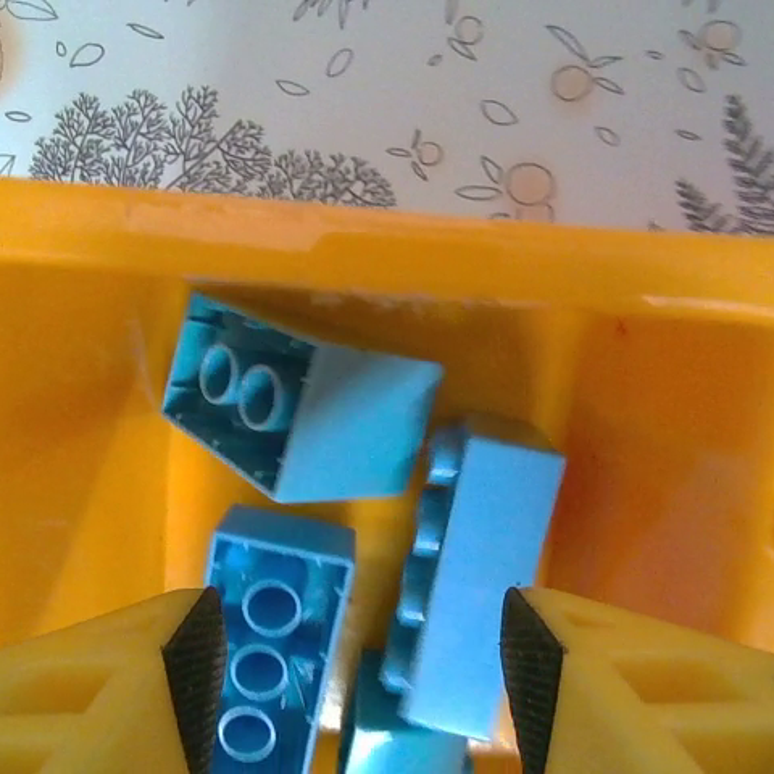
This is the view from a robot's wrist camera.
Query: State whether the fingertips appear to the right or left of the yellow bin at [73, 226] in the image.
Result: Right
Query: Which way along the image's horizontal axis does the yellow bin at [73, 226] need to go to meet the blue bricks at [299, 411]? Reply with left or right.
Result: Right
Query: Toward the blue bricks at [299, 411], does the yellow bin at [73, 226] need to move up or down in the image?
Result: Down
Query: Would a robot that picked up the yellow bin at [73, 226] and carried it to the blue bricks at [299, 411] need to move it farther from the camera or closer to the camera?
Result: Farther
